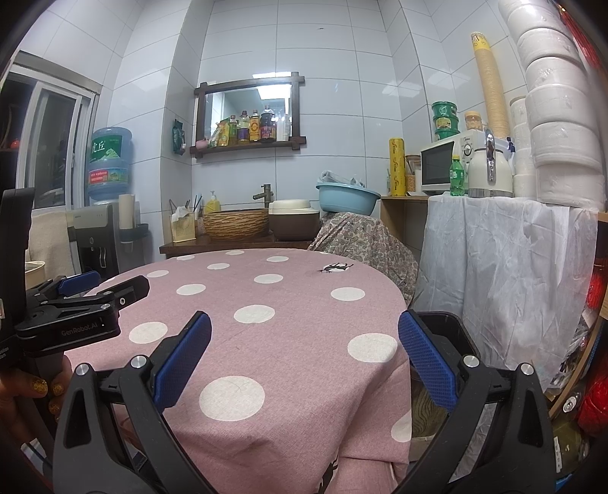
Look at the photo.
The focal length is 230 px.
point (x=400, y=130) depth (cm) = 141.6
point (x=301, y=145) camera depth (cm) = 142.2
distance point (x=301, y=145) to point (x=473, y=309) (cm) = 132.3
farther object (point (x=160, y=263) | point (x=385, y=297)) = point (x=160, y=263)
point (x=451, y=295) to point (x=473, y=309) depth separation (cm) = 14.8
